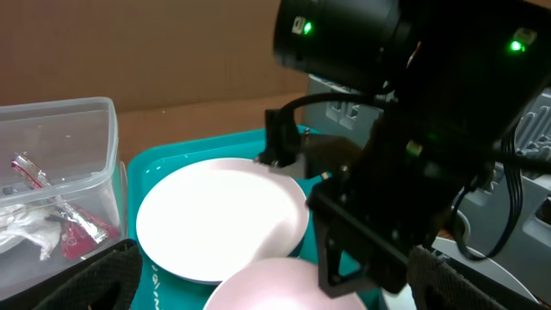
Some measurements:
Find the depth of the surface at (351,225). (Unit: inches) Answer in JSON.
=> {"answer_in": 5}
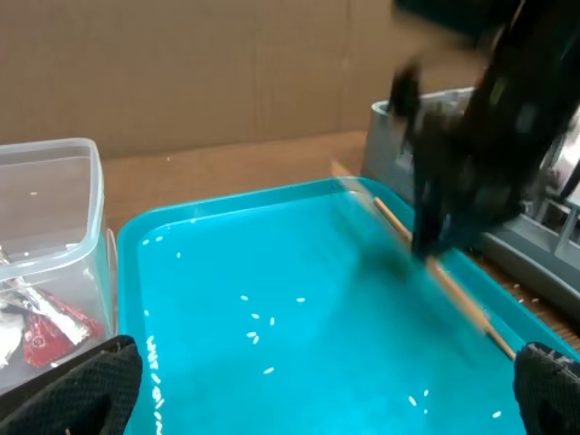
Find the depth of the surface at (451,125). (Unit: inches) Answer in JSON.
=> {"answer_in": 10}
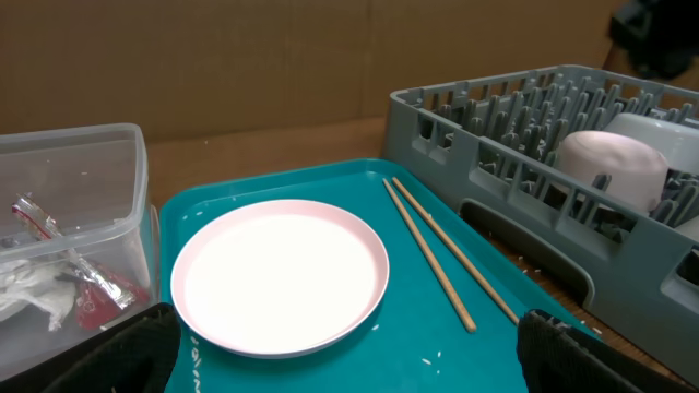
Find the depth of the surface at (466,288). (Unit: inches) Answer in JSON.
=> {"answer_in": 13}
